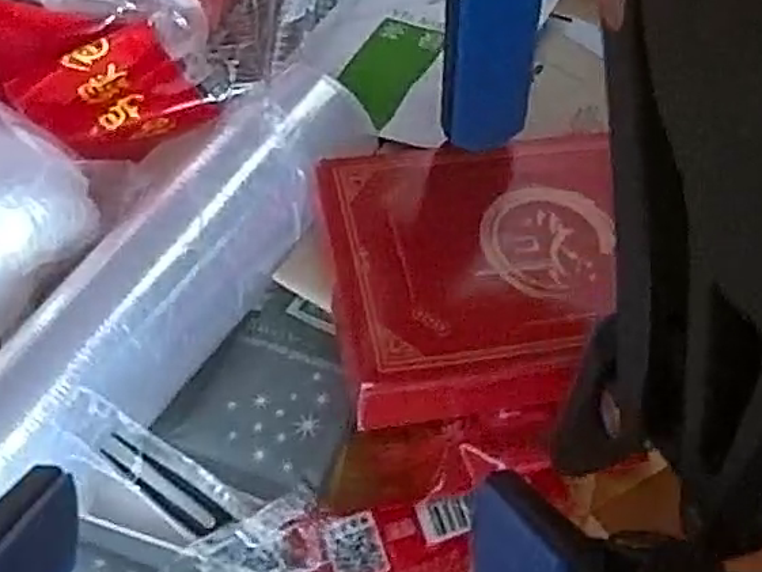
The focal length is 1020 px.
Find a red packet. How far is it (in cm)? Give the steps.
Position in the image: (474, 266)
Endpoints: (460, 152), (494, 412)
Size in pixels = sqrt((494 - 460)^2 + (412 - 152)^2) = 262 px
Actual size: about 5.8 cm
Depth = focal length * actual size / size in pixels = 1020 * 5.8 / 262 = 22.6 cm
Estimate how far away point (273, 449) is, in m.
0.231
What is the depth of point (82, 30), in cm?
26.5
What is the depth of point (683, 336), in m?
0.119
